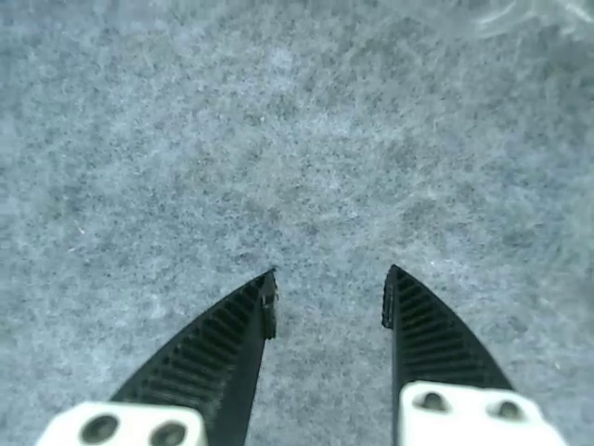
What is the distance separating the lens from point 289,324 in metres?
0.136

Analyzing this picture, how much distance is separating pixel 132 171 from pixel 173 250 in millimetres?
29

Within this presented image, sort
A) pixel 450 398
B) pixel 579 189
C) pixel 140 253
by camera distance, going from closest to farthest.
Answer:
pixel 450 398 → pixel 579 189 → pixel 140 253

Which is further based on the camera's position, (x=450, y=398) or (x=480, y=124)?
(x=480, y=124)

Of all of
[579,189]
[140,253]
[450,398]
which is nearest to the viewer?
[450,398]

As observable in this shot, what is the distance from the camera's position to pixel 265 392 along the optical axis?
0.141 meters

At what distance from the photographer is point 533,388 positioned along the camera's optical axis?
0.420 feet

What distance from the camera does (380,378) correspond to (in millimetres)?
134

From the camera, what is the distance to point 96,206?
0.457 ft

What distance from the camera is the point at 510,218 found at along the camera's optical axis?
4.76 inches

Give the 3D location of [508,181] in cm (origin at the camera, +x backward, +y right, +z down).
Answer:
(-11.9, 6.0, -1.2)

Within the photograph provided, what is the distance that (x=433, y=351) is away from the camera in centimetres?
9.2

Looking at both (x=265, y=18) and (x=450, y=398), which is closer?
(x=450, y=398)

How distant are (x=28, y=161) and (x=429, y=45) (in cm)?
13.2

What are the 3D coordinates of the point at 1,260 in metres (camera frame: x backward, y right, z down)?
(-0.148, -0.105, 0.013)

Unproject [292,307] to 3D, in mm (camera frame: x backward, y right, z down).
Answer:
(-135, -1, 27)

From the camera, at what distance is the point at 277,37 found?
123 mm

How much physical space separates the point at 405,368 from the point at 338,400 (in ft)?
0.190

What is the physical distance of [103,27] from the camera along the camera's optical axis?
13.0 centimetres

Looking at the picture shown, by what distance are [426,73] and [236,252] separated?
0.255ft

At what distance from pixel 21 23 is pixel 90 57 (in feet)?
0.087

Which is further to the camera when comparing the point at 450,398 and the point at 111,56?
the point at 111,56

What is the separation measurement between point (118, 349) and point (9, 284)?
0.046 meters
